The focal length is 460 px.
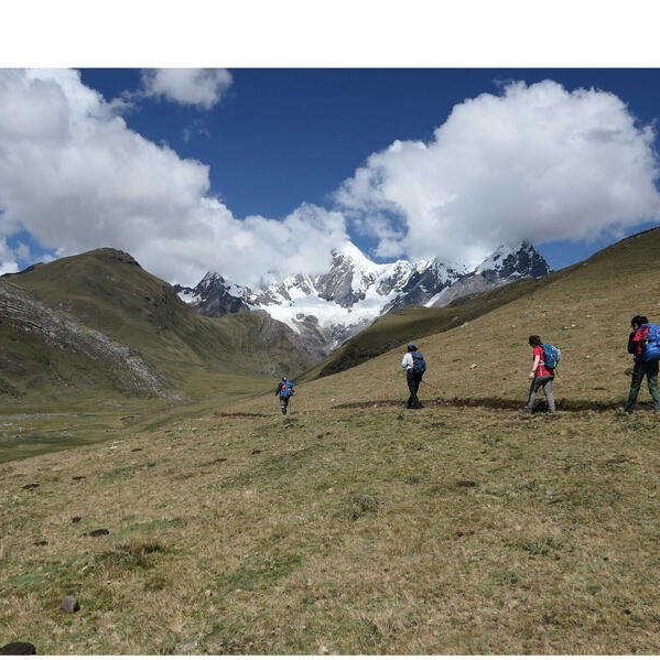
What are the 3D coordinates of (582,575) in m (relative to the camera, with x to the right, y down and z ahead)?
(4.98, 4.86, 8.79)

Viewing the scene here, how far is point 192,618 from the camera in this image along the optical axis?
351 inches

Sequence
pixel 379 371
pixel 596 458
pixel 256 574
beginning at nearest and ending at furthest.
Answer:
pixel 256 574 → pixel 596 458 → pixel 379 371

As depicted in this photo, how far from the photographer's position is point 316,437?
2476cm

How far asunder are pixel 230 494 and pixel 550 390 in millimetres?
15199

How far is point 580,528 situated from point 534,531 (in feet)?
3.39

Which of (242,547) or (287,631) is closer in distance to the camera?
(287,631)

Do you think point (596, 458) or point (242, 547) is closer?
point (242, 547)

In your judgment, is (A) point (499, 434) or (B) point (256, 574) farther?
(A) point (499, 434)

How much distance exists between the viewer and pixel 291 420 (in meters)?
31.9

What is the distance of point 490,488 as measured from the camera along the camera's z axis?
14.1 meters

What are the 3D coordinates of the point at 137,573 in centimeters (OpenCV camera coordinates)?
(-496, 628, 1131)

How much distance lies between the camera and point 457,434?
68.1ft

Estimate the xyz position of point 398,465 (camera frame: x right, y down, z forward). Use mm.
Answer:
(2659, 5320, 17580)

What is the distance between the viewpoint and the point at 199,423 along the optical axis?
41.3 metres

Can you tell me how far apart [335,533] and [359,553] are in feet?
4.90

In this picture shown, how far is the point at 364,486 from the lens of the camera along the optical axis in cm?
1581

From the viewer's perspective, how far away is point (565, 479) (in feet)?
45.3

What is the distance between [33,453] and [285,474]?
4819 centimetres

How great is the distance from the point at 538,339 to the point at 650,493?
33.3ft

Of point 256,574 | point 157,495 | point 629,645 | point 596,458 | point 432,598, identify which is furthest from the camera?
point 157,495

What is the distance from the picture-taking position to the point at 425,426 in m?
23.1

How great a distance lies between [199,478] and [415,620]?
14515 mm
